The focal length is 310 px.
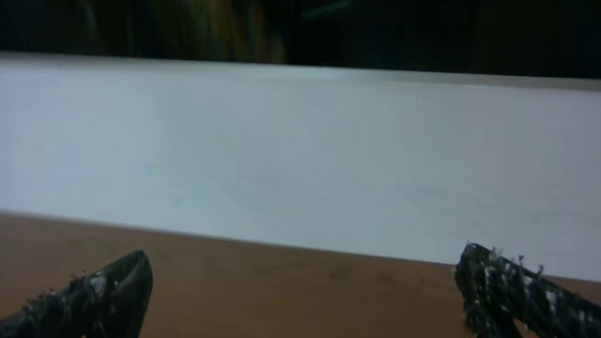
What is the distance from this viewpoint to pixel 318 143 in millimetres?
610

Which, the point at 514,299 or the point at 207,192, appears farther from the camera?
the point at 207,192

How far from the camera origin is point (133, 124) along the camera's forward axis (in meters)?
0.655

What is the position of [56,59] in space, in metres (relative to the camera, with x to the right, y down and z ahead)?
(-0.530, -0.238, 0.664)

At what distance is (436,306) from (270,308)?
10.47 inches

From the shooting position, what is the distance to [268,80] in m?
0.600

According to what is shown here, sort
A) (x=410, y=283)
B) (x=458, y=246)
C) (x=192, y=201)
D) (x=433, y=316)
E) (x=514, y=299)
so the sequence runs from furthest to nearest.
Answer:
1. (x=192, y=201)
2. (x=458, y=246)
3. (x=410, y=283)
4. (x=433, y=316)
5. (x=514, y=299)

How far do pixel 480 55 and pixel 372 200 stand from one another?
1.197 feet

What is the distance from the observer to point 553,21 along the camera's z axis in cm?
58.9

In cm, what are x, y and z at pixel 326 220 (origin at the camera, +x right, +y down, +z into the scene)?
(6.0, 11.0, 63.7)

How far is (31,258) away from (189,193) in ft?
0.973

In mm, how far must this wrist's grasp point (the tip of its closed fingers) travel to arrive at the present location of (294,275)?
485

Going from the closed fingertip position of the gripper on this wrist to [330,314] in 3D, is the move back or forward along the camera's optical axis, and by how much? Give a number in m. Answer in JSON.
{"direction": "forward", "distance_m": 0.364}

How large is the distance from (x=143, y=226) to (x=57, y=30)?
487mm

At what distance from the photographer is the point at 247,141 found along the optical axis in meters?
0.628

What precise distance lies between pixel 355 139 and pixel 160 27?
0.489m

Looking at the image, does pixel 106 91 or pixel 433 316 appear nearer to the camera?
pixel 433 316

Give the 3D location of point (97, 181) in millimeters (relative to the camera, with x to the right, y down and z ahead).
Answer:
(-459, 32, 693)

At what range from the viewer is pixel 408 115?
58.0cm

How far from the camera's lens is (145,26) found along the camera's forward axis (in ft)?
2.185

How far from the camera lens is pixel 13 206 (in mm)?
737

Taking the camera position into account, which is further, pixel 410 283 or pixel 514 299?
pixel 410 283

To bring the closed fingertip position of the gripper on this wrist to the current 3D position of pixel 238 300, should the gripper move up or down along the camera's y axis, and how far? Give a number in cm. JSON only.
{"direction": "down", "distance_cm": 17.4}

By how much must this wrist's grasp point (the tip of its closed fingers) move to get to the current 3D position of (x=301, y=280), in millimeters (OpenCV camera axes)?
(8, 165, 446)

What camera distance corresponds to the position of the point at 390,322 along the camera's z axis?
0.448 metres

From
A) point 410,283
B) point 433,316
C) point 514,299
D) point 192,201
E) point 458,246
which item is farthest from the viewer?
point 192,201

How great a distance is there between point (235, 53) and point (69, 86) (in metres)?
0.369
